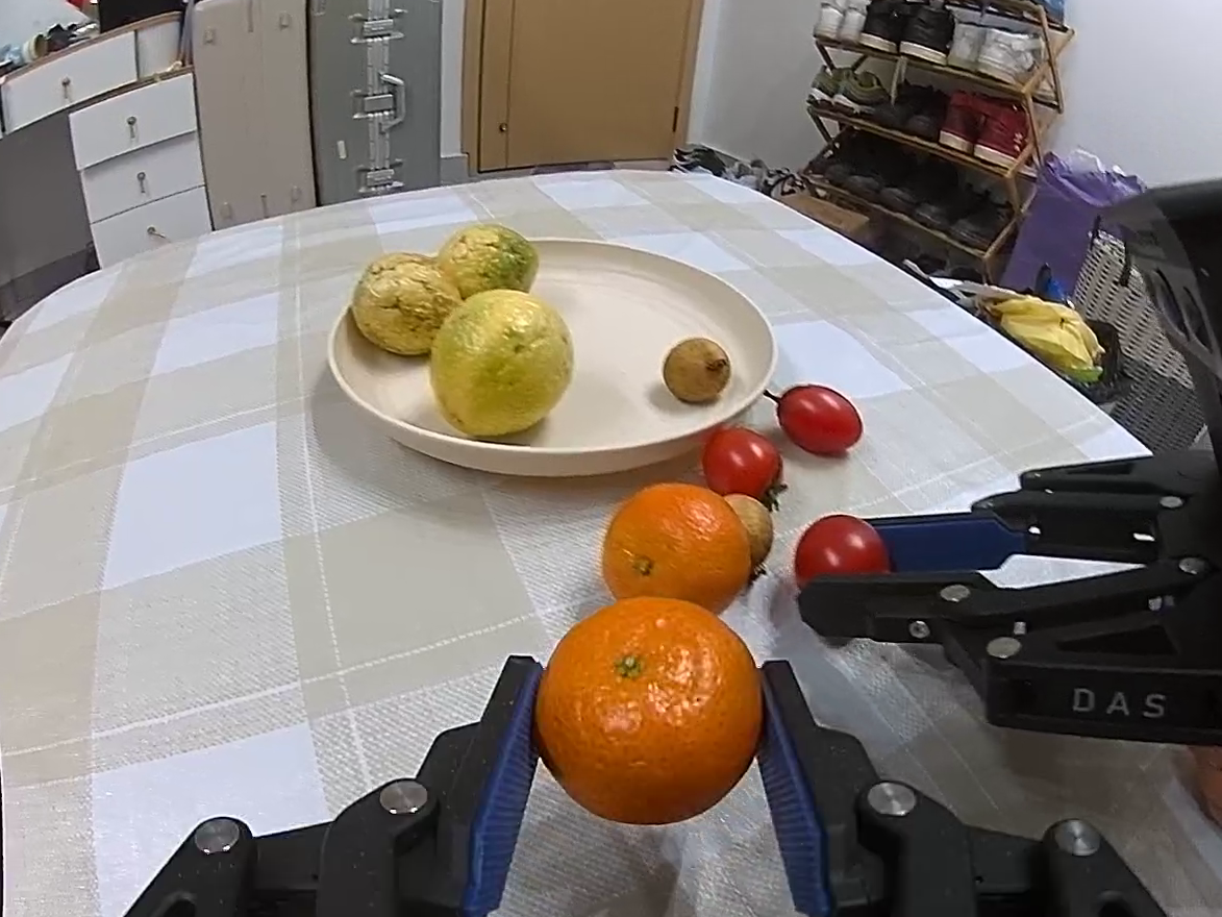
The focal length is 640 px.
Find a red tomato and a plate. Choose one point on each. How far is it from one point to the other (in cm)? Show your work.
Red tomato: at (840, 544), depth ≈ 21.4 cm
Plate: at (625, 304), depth ≈ 40.1 cm
Offset across the image ≈ 16.6 cm
Depth offset = 40.1 − 21.4 = 18.7 cm
Total distance = √(offset across the image² + depth offset²) = √(16.6² + 18.7²) = 25.0 cm
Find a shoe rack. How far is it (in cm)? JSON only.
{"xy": [1037, 97], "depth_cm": 130.2}
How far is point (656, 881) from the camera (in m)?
0.160
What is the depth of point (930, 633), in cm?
15.2
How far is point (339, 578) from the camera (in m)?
0.226
